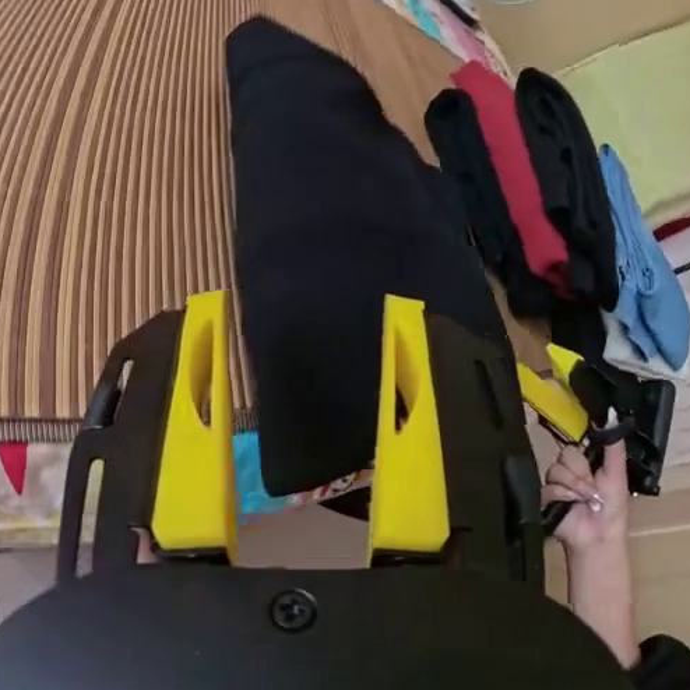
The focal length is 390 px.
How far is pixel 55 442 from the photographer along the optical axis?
0.530ft

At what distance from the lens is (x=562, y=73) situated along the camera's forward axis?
5.786 ft

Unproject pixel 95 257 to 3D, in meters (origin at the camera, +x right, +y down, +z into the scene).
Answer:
(-0.145, -0.048, 0.196)

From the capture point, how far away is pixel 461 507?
7.1 centimetres

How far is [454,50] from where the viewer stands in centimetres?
86.8

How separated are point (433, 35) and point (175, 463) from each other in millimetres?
1143

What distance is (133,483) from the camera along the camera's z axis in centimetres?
6.7

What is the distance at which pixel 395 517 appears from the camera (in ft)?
0.228

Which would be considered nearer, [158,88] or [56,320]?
[56,320]

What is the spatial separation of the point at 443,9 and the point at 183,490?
1580 millimetres

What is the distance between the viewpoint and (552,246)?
47.2 cm

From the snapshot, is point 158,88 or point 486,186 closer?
point 158,88

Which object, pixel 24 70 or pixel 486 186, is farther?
pixel 486 186

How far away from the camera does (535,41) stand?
5.054 feet

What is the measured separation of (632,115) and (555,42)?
1.880 ft

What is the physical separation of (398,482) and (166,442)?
0.047m

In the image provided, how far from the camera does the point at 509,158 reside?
0.500 m

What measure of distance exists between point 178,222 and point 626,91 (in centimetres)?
251.8

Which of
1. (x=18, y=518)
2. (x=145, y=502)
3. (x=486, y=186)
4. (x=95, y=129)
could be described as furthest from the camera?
(x=486, y=186)

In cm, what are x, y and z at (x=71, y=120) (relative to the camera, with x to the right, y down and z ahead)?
(-18.8, -15.2, 20.1)

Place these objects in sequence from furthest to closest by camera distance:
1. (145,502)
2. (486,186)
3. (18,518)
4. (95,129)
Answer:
(486,186) > (95,129) > (18,518) > (145,502)

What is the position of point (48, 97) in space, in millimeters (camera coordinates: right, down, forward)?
(-209, -172, 191)

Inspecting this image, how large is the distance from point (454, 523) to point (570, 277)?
518 mm
